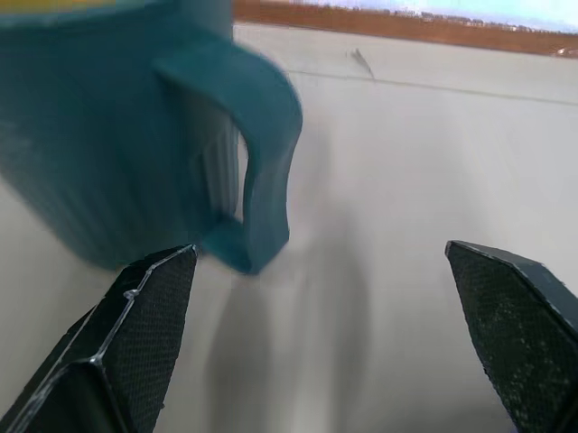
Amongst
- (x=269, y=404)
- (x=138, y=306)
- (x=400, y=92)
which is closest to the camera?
(x=138, y=306)

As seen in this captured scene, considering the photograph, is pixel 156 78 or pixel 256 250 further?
pixel 256 250

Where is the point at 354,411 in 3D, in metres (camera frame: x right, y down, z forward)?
(0.020, 0.057, 0.103)

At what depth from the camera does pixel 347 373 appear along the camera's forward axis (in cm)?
11.0

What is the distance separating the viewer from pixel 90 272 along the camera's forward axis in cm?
12.3

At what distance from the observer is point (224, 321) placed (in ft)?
0.380

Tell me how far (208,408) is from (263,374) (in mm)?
18

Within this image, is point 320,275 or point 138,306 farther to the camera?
point 320,275

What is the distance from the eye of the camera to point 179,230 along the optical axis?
11.7cm

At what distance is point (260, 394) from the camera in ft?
0.341

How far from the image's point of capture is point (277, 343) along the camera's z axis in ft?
0.372

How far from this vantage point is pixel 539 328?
0.064 metres

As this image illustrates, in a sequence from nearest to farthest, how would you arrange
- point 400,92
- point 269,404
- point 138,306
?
point 138,306 → point 269,404 → point 400,92

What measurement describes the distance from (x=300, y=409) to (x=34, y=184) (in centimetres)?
9.3

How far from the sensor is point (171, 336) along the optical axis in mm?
79

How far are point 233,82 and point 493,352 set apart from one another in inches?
3.14

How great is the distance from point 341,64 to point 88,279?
0.192 metres

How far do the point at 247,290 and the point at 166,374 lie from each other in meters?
0.051

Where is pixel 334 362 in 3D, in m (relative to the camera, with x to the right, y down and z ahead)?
(0.016, 0.046, 0.112)

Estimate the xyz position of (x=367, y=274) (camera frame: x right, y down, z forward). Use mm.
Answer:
(31, 22, 132)

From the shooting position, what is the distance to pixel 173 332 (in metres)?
0.080

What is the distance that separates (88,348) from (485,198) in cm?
16.4

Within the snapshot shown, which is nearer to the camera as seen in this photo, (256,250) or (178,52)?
(178,52)
